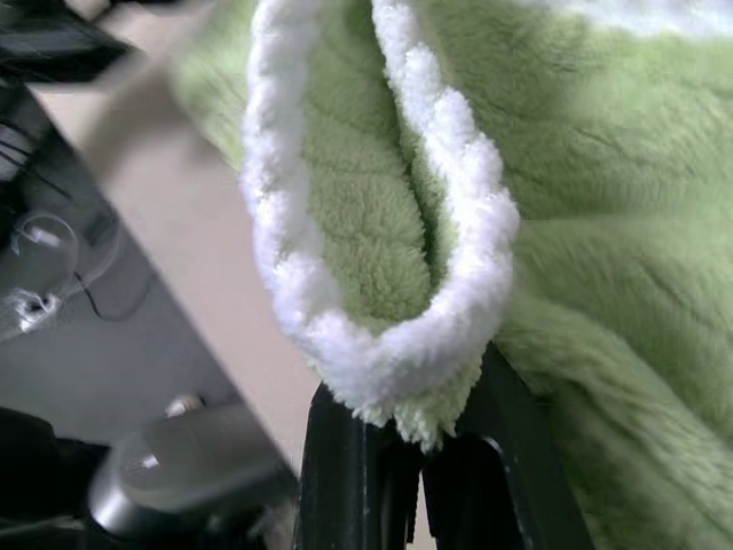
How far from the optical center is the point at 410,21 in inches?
2.84

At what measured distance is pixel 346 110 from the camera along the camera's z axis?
0.237 feet

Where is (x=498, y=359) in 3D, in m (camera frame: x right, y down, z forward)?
(0.020, 0.012, 0.064)

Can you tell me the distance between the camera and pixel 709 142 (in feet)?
0.285

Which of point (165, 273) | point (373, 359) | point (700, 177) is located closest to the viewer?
point (373, 359)

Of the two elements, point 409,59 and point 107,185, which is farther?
point 107,185

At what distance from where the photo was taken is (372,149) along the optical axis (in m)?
0.072

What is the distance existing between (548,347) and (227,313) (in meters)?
0.156

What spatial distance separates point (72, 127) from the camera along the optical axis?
0.334 meters

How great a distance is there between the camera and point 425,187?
6.8 centimetres

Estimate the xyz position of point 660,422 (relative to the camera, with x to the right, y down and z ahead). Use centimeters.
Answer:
(4.2, 2.1, 6.3)

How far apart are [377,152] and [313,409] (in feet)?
0.132

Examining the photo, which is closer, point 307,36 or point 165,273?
point 307,36

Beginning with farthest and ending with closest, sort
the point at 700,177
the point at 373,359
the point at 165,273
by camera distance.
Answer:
the point at 165,273, the point at 700,177, the point at 373,359

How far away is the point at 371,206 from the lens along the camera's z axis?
0.066 m

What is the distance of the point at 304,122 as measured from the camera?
6.6 centimetres

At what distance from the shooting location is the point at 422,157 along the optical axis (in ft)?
0.224

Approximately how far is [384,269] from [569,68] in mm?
72

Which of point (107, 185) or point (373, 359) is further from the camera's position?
point (107, 185)

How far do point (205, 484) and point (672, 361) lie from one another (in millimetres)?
374

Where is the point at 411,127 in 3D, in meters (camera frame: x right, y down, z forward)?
(0.008, -0.023, 0.070)

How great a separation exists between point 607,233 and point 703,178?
21mm

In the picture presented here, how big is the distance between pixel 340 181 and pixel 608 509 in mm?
64
